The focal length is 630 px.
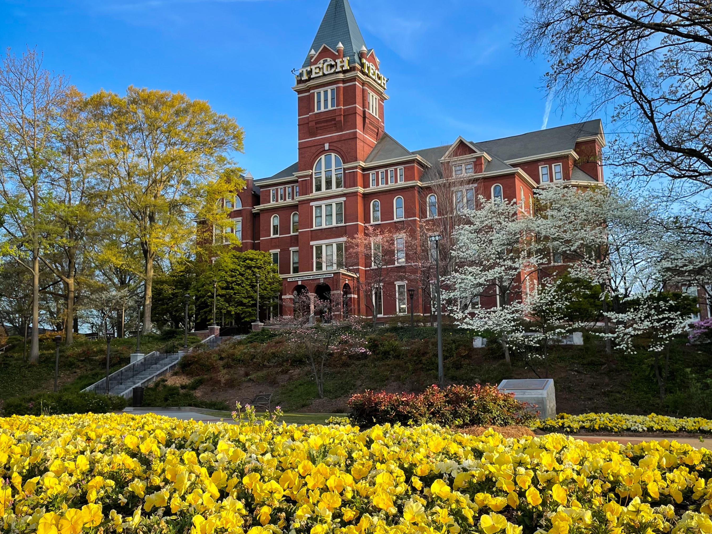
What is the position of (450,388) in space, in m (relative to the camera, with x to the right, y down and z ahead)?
(1.67, 2.16, 11.37)

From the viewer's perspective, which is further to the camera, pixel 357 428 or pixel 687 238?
pixel 687 238

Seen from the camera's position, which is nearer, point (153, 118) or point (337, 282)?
point (153, 118)

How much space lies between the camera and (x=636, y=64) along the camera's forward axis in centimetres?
1184

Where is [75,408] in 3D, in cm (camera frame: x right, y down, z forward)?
(-877, 442, 1894)

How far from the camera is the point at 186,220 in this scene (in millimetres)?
37859

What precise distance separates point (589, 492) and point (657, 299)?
2221 cm

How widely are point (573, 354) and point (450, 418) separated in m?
16.3

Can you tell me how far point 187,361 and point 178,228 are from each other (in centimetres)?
897

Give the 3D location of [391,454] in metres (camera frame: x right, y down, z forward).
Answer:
(0.25, 1.36, 4.59)

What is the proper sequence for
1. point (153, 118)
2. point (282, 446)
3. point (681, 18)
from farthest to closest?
point (153, 118) > point (681, 18) > point (282, 446)

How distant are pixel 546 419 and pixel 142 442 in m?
10.1

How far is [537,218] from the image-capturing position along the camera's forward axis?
98.5ft

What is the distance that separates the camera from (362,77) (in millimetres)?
49194

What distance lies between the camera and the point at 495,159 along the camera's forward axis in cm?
4665

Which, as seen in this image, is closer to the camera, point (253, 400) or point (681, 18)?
point (681, 18)

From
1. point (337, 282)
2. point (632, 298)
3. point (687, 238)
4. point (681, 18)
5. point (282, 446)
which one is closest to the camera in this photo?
point (282, 446)

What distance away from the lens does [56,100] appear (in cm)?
3311

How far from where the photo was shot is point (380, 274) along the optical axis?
143ft

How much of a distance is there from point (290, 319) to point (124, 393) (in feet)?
28.8

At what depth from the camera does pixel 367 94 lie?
5033 centimetres

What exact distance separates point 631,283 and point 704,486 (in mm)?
21416

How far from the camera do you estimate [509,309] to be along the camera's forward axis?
2519 centimetres
